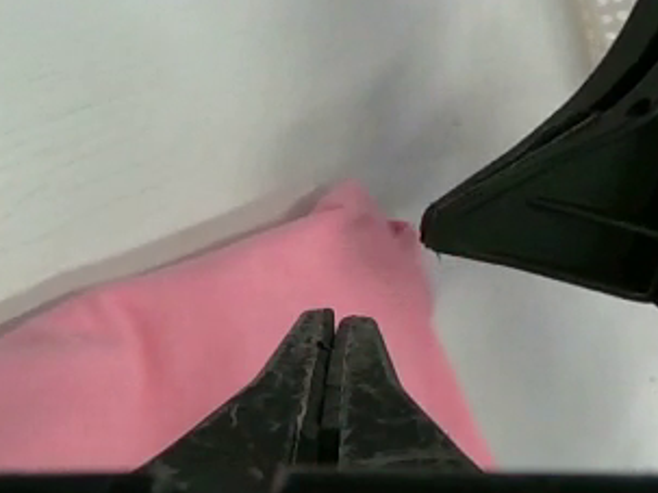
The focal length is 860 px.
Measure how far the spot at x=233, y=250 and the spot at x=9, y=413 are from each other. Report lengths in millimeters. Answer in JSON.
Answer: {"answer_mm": 90}
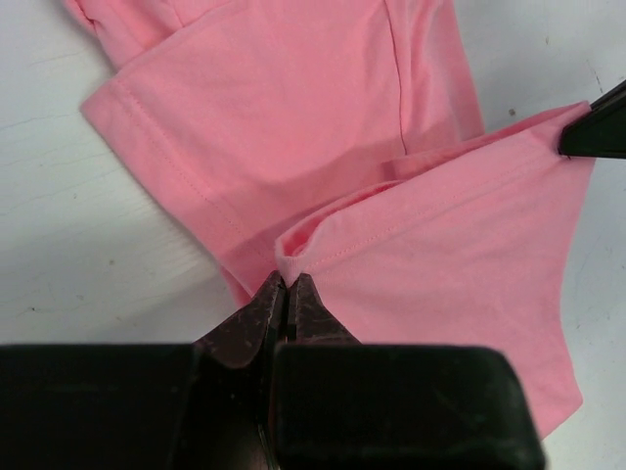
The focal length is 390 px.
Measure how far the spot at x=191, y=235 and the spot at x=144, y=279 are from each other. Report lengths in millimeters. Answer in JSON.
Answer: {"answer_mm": 31}
